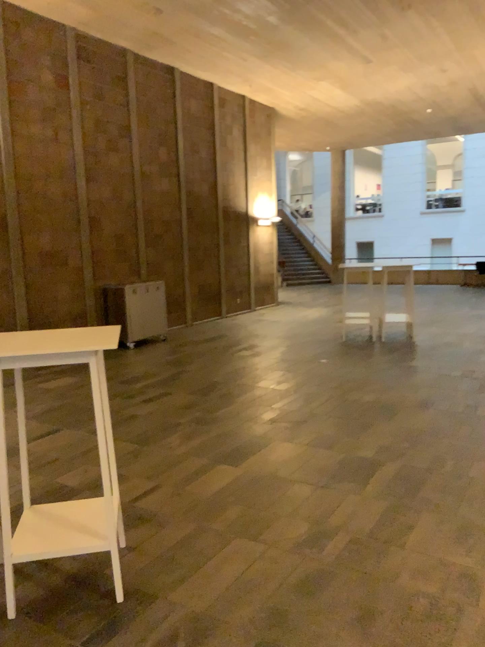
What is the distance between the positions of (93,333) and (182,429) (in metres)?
2.34

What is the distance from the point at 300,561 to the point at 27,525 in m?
1.31

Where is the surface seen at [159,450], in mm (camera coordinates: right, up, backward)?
(-647, -984, -4148)

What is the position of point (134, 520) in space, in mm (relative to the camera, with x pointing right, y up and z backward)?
(-630, -1143, -3107)

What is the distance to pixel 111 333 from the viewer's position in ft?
7.86

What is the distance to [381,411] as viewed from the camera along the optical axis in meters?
4.86

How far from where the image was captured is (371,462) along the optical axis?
150 inches

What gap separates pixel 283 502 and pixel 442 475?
111 centimetres

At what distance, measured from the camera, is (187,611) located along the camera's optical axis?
92.0 inches

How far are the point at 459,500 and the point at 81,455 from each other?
266 cm

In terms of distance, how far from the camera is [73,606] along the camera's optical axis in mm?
2395

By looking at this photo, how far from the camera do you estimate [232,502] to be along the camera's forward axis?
3.28 metres

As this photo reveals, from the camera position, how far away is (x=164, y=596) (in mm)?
2441

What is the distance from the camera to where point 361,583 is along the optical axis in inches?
97.4

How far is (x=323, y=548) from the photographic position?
9.07 feet

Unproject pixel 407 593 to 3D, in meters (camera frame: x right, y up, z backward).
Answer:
(0.72, -1.21, -2.40)
